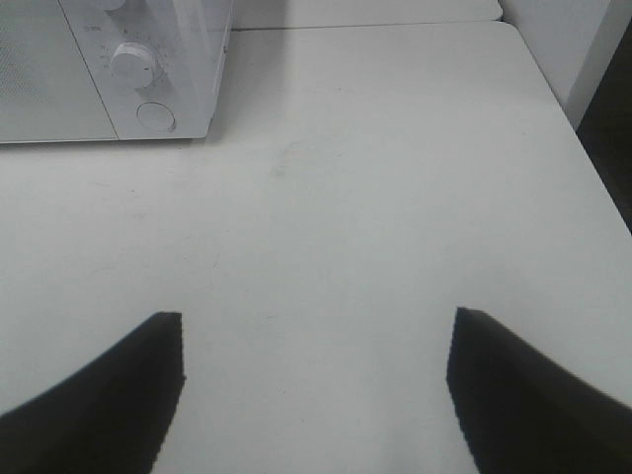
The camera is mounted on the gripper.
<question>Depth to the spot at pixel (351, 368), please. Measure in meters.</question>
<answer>0.368 m</answer>
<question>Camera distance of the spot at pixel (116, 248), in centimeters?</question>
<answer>44.9 cm</answer>
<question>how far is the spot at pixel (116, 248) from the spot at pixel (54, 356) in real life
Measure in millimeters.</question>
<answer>105 mm</answer>
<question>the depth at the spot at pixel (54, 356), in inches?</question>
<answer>15.1 in</answer>
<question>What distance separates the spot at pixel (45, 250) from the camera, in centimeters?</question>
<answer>44.9 cm</answer>
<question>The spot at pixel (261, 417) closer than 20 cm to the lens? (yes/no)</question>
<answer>no</answer>
